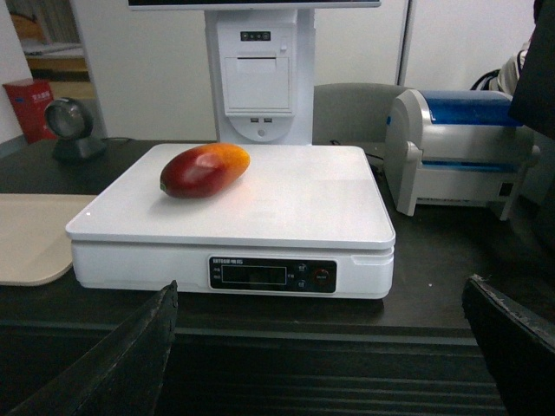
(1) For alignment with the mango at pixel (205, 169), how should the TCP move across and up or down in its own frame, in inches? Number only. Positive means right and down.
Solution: [-4.1, 3.3]
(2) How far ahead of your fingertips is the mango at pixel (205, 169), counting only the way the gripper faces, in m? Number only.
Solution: 0.295
